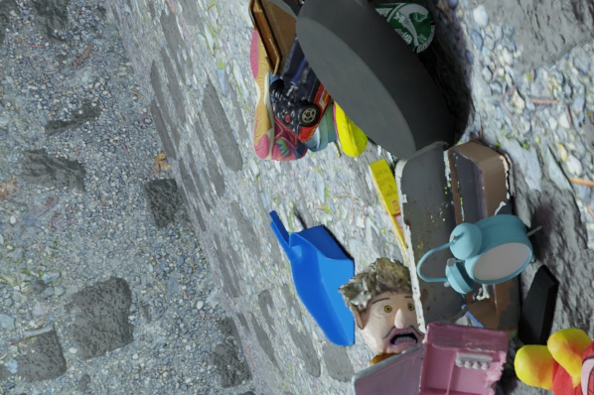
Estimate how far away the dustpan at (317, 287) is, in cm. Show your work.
Edge pixels: (271, 211), (352, 344)
Physical span across the line of sight ≈ 28.0 cm
Apparent span = √((352 - 271)² + (344 - 211)²) = 156 px
Focal length ≈ 910 px
Depth = focal length · physical span / apparent span = 910 · 28.0 / 156 = 163.3 cm
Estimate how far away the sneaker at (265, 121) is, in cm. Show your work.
Edge pixels: (252, 32), (302, 157)
Physical span across the line of sight ≈ 20.6 cm
Apparent span = √((302 - 252)² + (157 - 32)²) = 135 px
Depth = focal length · physical span / apparent span = 910 · 20.6 / 135 = 138.9 cm
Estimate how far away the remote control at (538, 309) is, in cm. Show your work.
Edge pixels: (545, 265), (531, 344)
Physical span across the line of sight ≈ 8.3 cm
Apparent span = √((545 - 531)² + (344 - 265)²) = 80 px
Depth = focal length · physical span / apparent span = 910 · 8.3 / 80 = 94.4 cm
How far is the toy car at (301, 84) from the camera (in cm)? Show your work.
Edge pixels: (293, 38), (303, 142)
Physical span across the line of sight ≈ 13.5 cm
Apparent span = √((303 - 293)² + (142 - 38)²) = 104 px
Depth = focal length · physical span / apparent span = 910 · 13.5 / 104 = 118.1 cm
